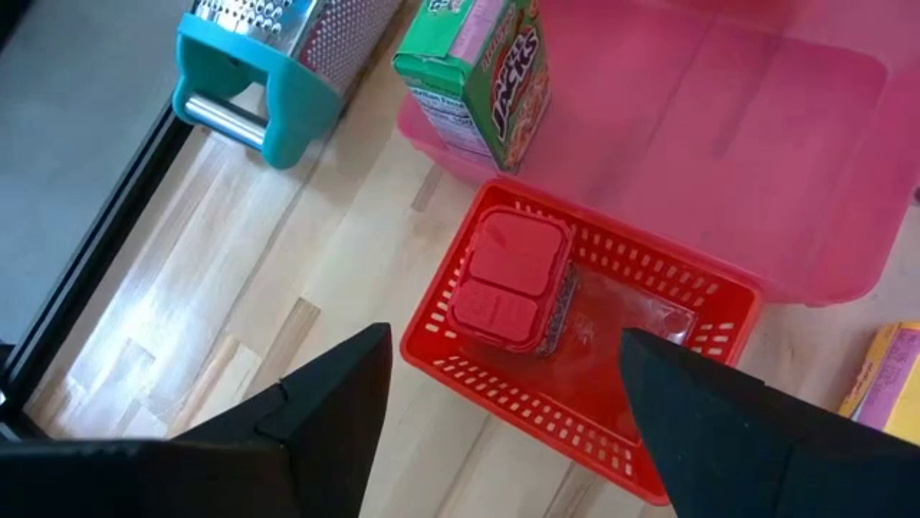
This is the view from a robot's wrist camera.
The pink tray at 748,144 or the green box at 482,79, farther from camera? the pink tray
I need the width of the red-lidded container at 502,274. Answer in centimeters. ~4.7 centimetres
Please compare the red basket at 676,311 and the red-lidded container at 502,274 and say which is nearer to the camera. the red-lidded container
